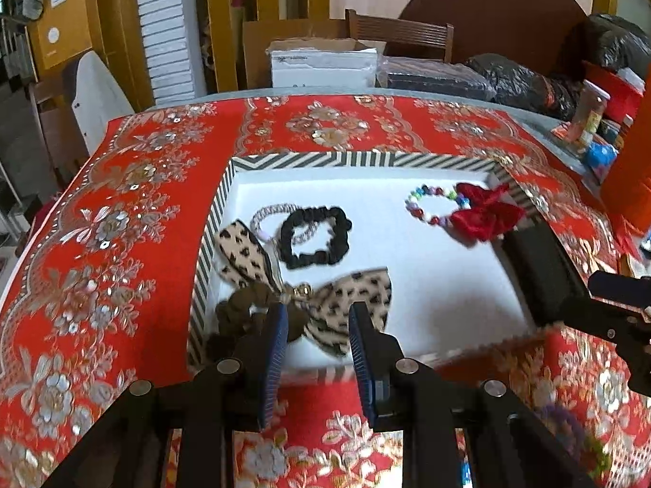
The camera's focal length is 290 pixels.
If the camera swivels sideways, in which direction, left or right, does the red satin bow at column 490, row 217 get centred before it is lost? Right.
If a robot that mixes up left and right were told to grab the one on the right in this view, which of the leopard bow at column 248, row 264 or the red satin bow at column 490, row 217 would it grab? The leopard bow.
